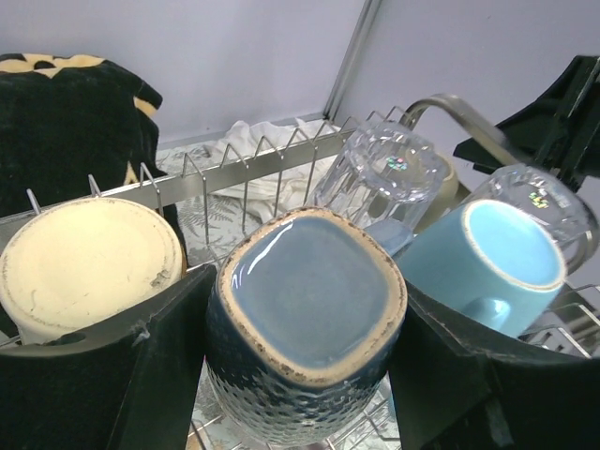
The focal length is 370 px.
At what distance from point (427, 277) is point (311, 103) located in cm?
86.1

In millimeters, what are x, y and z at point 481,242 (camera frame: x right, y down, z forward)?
(87, 6, 176)

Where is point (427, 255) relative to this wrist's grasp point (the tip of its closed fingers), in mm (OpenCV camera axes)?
(71, -5, 46)

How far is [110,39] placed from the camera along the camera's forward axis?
1.873ft

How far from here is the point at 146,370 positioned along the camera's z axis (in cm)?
8.1

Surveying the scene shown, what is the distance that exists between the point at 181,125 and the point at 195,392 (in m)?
0.754

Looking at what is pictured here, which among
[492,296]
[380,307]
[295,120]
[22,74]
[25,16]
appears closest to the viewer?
[380,307]

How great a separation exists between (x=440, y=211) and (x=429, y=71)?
595 mm

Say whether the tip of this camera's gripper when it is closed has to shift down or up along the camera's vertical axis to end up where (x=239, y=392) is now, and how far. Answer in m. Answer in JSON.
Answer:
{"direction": "down", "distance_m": 0.025}

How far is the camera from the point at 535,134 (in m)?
0.309

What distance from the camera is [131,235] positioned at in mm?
149

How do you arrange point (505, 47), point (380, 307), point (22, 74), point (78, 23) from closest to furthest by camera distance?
1. point (380, 307)
2. point (22, 74)
3. point (78, 23)
4. point (505, 47)

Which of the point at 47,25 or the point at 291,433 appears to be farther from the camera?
the point at 47,25

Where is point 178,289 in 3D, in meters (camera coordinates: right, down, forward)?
(-0.039, 0.019, 0.115)

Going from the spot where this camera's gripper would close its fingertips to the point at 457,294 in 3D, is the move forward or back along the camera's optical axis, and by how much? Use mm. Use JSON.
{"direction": "forward", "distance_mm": 30}

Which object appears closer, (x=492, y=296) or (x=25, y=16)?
(x=492, y=296)

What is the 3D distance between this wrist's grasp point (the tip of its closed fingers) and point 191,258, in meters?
0.514

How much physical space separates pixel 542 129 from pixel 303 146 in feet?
0.668

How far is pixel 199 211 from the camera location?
0.690 m

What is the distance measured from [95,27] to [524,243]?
25.34 inches

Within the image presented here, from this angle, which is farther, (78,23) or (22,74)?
(78,23)

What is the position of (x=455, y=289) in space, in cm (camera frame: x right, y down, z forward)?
(7.6, 2.9, 18.0)

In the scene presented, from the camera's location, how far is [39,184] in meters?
0.370

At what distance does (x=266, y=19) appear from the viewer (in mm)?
701

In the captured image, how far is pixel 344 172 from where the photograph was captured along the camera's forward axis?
0.227 meters

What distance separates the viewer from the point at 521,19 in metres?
0.600

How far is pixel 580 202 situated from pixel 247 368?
0.272 metres
